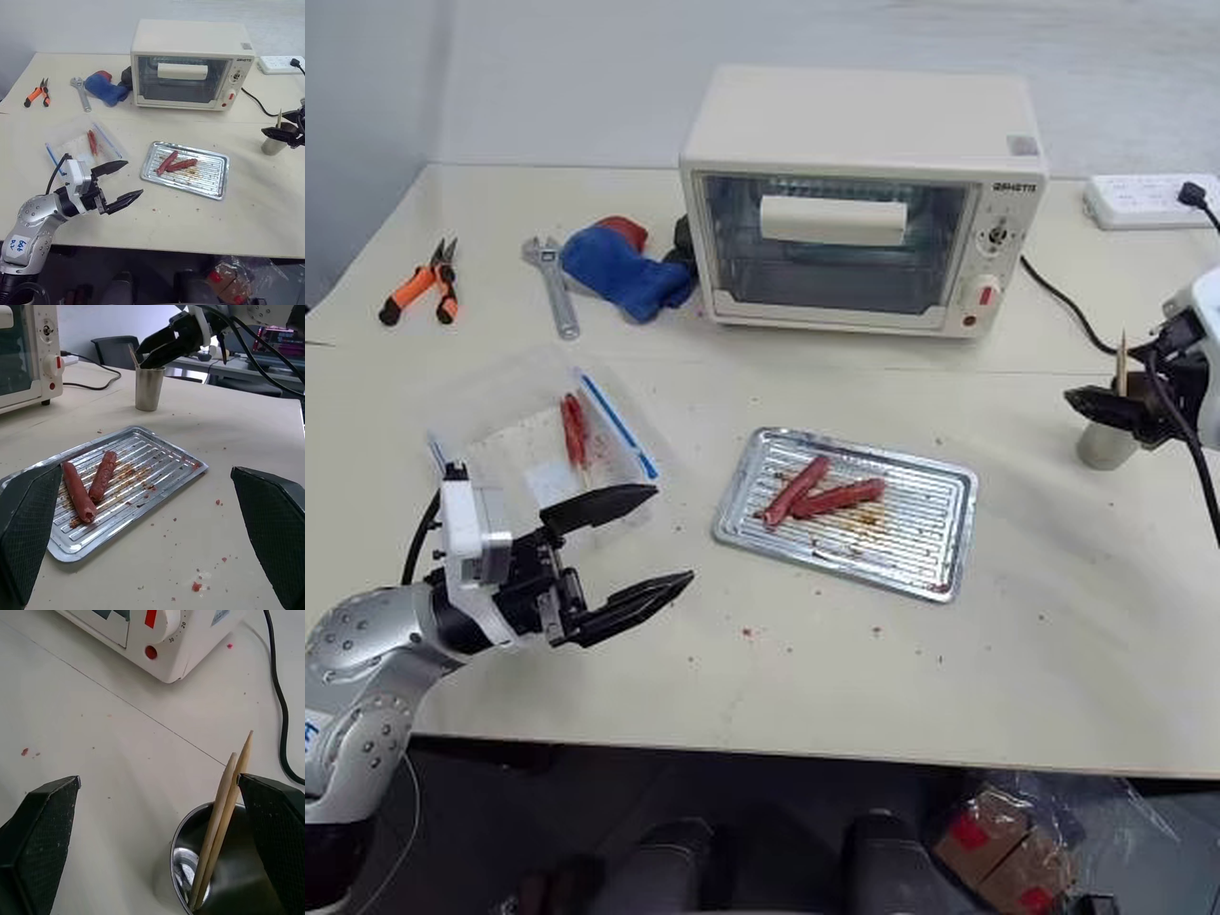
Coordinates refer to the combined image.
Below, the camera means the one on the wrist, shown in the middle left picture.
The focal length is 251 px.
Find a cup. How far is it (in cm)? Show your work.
Position in the image: (149, 387)
Edges: (149, 411), (150, 369)
Size in pixels = sqrt((150 - 149)^2 + (411 - 369)^2) = 42 px
Actual size: about 8.6 cm
Distance from the camera = focal length * actual size / size in pixels = 251 * 8.6 / 42 = 51.4 cm
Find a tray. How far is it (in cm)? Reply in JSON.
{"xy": [137, 476], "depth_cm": 30.1}
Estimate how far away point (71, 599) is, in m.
0.169
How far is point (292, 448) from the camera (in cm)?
41.6
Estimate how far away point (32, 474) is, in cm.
8.1
